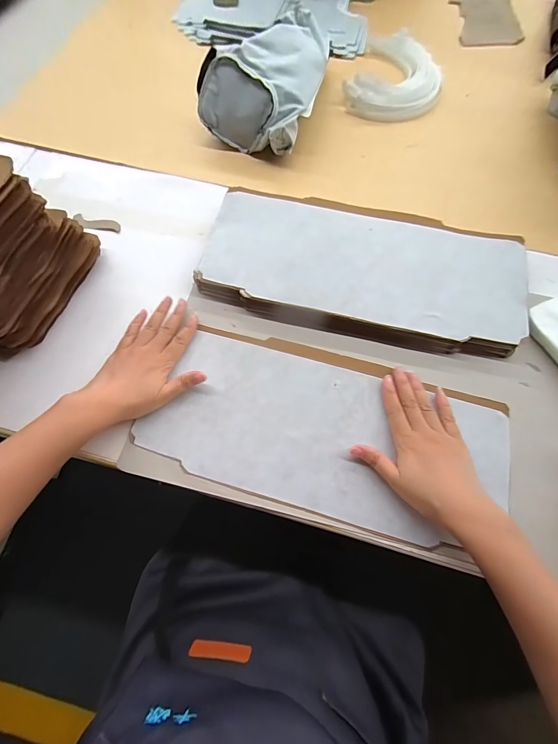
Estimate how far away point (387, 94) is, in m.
0.614
